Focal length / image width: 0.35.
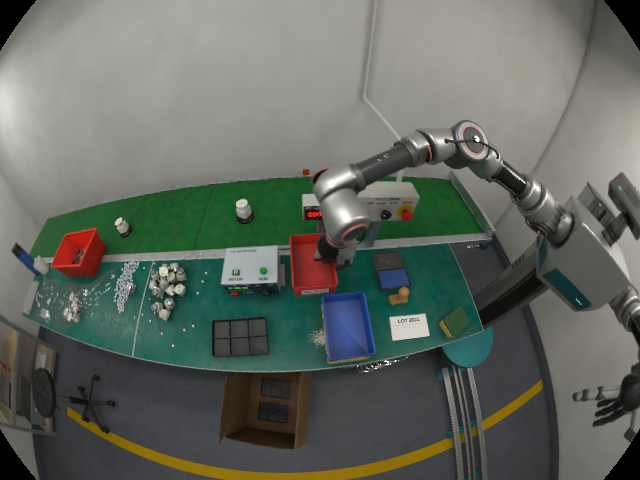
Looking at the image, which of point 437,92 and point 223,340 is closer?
point 223,340

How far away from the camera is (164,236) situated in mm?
793

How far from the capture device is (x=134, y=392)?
894 mm

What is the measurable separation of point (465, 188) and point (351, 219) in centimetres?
98.4

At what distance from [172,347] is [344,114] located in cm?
113.9

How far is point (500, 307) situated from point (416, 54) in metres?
1.282

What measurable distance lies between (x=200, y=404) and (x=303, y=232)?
122.3cm

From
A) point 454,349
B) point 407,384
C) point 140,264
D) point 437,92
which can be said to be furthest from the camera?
point 407,384

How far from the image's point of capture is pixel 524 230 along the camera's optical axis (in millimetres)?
1371

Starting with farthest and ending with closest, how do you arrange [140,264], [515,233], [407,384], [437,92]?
[515,233] > [407,384] > [437,92] > [140,264]

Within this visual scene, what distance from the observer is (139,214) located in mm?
869

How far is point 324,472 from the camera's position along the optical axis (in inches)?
30.02

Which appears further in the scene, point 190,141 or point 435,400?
point 435,400

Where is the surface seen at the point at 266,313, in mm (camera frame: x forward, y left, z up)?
(632, 160, -220)

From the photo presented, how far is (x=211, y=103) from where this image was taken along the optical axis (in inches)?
30.75

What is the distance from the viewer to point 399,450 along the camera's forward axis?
2.737ft

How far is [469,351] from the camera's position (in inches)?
38.72

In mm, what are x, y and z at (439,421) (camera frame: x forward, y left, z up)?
(924, -742, -1127)

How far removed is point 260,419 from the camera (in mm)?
940

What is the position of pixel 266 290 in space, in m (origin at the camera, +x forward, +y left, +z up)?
(0.636, 0.158, -0.149)

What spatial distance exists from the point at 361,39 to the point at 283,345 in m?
1.130

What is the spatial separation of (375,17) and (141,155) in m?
1.297

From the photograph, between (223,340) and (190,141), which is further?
(190,141)
